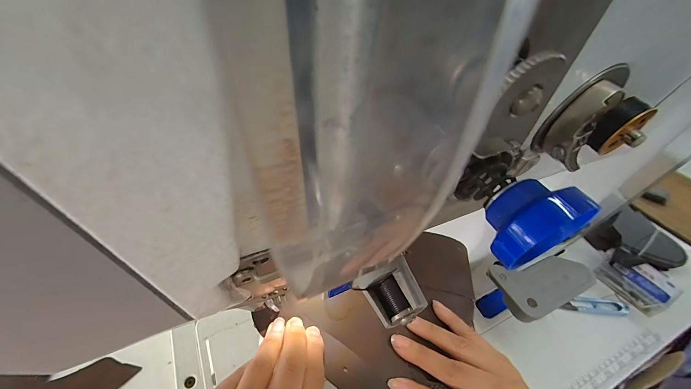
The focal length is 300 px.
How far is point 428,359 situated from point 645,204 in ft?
1.951

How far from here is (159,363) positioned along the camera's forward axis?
1.208 ft

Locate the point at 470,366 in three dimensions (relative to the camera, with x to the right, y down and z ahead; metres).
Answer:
(0.089, 0.122, 0.208)

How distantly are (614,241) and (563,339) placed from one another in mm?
219

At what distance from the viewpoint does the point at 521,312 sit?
0.327m

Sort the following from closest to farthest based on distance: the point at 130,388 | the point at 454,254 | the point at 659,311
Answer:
the point at 454,254
the point at 130,388
the point at 659,311

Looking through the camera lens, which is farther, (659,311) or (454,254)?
(659,311)

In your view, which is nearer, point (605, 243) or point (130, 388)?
point (130, 388)

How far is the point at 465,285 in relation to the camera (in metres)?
0.294

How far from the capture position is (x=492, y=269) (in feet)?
1.161

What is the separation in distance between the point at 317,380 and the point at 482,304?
313 millimetres

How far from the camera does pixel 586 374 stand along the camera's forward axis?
1.189 feet

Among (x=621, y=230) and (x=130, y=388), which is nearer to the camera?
(x=130, y=388)

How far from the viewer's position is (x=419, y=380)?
216 millimetres

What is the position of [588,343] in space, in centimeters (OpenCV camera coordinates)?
(31.7, 19.4, 38.4)

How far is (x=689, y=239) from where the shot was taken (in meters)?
0.500

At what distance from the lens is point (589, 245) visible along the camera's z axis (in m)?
0.489

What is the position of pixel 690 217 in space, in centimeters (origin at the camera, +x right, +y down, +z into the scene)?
(61.4, 4.0, 52.6)

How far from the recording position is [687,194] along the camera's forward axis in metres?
0.548

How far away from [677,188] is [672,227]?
0.088 metres

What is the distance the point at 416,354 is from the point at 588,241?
1.542 ft

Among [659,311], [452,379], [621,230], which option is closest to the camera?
[452,379]
